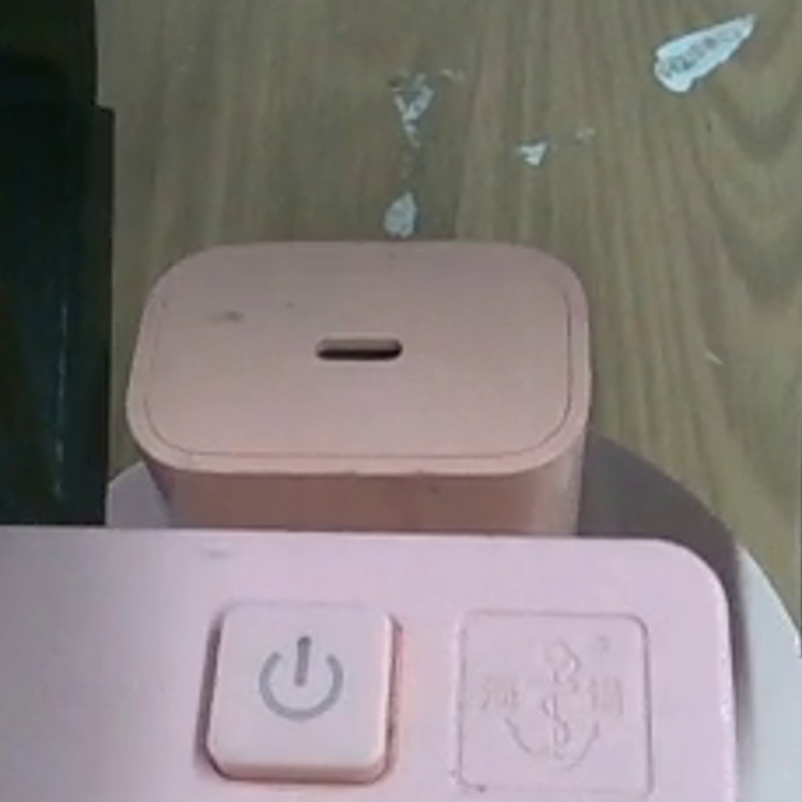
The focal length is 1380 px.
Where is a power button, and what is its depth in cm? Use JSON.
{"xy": [302, 670], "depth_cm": 9.4}
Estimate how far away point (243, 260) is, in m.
0.134
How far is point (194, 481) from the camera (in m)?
0.123
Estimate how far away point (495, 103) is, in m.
0.239
